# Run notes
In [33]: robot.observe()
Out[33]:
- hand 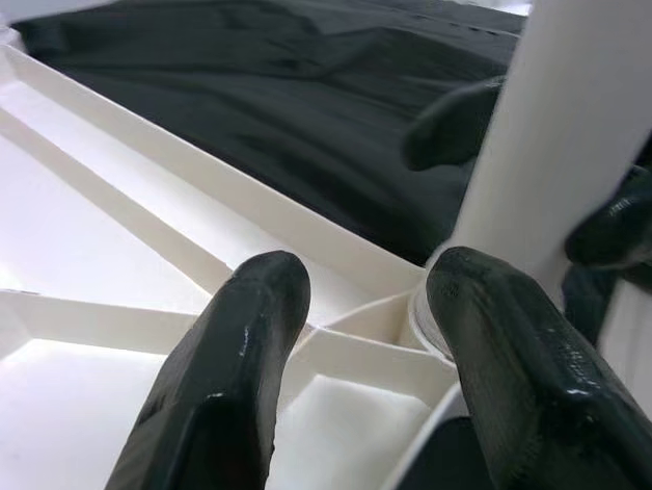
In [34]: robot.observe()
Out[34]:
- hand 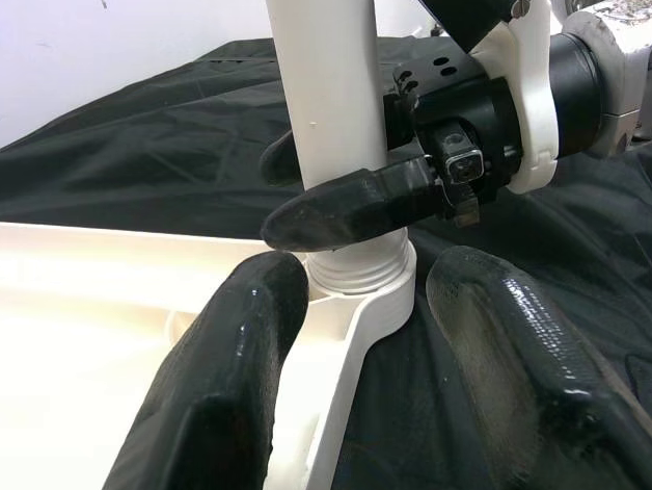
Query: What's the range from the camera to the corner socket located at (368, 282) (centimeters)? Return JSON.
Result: {"result_cm": 18.0}
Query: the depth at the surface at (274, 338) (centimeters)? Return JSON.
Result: {"result_cm": 7.3}
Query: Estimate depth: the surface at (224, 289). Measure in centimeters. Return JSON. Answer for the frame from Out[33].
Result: {"result_cm": 7.4}
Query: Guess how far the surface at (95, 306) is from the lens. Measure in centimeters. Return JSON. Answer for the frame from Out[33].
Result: {"result_cm": 18.6}
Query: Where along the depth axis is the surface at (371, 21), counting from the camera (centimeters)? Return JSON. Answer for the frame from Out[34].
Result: {"result_cm": 13.4}
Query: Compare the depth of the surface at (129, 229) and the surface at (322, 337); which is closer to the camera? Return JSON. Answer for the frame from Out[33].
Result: {"result": "surface at (322, 337)"}
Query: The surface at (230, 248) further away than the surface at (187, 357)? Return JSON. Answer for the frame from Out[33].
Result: {"result": true}
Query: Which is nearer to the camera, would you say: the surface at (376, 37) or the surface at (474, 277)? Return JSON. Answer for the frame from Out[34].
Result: {"result": "surface at (474, 277)"}
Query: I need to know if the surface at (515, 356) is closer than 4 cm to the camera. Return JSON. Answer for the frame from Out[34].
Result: {"result": false}
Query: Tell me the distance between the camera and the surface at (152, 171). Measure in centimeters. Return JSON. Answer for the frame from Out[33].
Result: {"result_cm": 29.0}
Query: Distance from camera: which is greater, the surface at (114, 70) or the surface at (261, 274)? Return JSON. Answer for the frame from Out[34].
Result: {"result": "surface at (114, 70)"}
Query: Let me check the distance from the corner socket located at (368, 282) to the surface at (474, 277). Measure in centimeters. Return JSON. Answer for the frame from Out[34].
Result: {"result_cm": 10.4}
